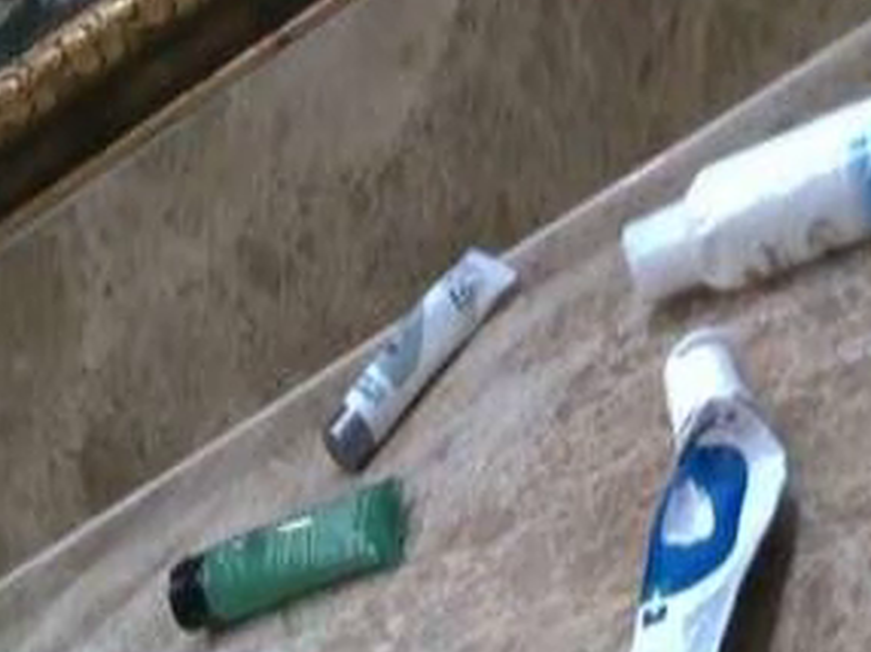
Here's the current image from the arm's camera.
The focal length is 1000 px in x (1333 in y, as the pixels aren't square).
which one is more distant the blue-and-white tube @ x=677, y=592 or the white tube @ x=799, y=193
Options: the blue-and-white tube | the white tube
the white tube

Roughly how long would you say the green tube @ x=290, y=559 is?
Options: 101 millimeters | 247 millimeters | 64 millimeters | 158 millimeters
101 millimeters

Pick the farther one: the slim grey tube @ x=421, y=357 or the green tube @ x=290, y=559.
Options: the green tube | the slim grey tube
the slim grey tube

